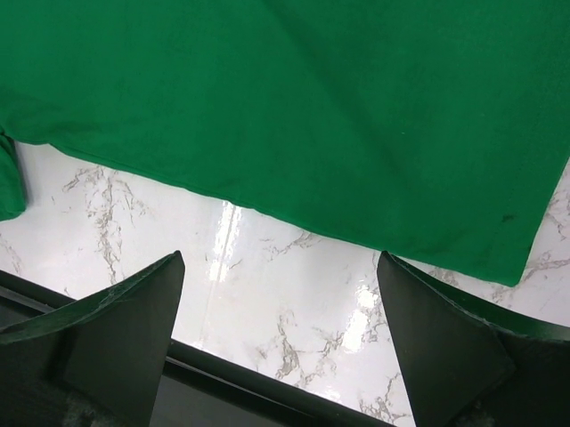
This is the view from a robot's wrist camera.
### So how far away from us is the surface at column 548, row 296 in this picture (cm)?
21.6

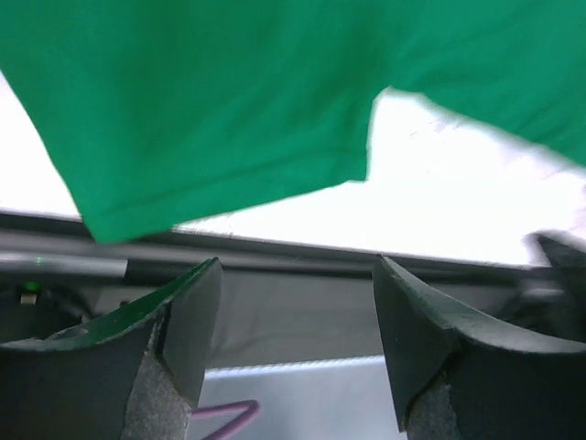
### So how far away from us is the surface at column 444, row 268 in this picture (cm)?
34.7

